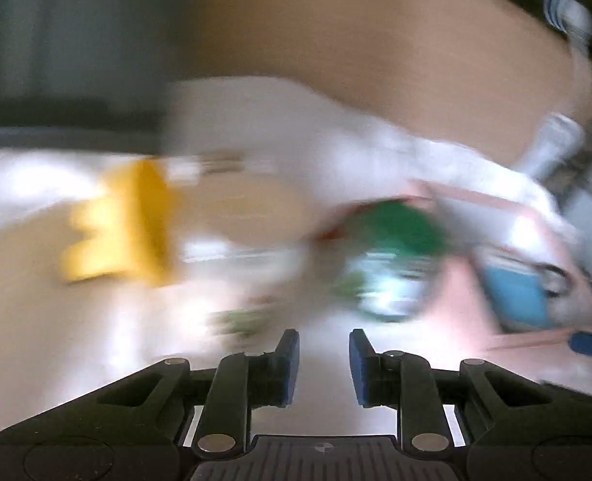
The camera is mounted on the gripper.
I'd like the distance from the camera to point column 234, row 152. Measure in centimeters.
Maybe 32.0 cm.

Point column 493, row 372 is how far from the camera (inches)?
Point column 493, row 372 sits about 3.1 in away.

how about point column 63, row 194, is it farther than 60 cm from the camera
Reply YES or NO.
NO.

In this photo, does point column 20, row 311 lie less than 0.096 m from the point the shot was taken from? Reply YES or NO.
NO.

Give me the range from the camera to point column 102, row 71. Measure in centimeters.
Somewhere near 20.5 cm.

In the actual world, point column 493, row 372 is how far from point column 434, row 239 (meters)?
It's about 0.196 m.

